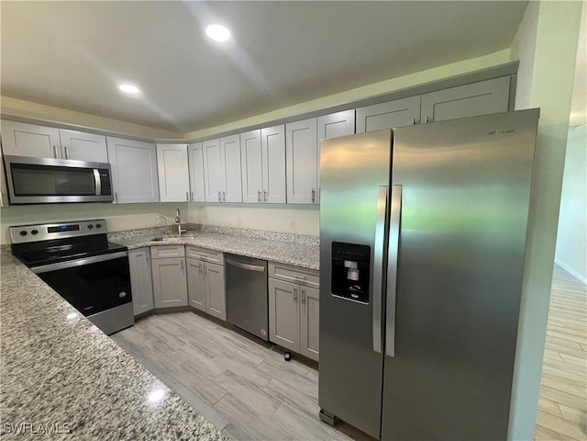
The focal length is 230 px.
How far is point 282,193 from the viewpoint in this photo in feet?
8.53

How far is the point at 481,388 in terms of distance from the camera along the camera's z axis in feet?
3.76

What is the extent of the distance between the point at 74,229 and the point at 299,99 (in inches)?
121

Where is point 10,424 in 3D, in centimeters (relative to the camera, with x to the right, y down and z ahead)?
(-69, 50, 57)

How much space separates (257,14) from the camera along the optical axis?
4.31ft

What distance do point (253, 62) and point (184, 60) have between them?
0.51 meters

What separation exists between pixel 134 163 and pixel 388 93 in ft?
10.4

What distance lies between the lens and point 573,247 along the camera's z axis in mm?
4805

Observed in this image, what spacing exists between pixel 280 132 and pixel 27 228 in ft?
9.47

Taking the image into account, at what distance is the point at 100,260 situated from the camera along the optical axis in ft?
8.30

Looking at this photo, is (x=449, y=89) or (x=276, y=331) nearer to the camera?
(x=449, y=89)

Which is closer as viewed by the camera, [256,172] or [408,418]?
[408,418]

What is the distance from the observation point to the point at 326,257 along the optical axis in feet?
5.11

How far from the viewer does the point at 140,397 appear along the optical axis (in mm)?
660

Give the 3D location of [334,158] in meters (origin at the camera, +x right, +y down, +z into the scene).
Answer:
(0.26, -0.39, 1.47)

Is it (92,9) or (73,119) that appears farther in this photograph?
(73,119)

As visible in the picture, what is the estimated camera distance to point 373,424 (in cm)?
144

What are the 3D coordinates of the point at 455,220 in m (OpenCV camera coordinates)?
(0.79, 0.00, 1.14)

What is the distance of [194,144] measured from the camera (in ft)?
11.2

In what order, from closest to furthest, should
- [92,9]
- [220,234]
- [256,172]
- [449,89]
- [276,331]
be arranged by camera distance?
[92,9] < [449,89] < [276,331] < [256,172] < [220,234]

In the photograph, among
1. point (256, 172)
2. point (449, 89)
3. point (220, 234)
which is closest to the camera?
point (449, 89)

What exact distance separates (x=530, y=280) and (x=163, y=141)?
13.3 feet

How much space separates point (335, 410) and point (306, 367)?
613 mm
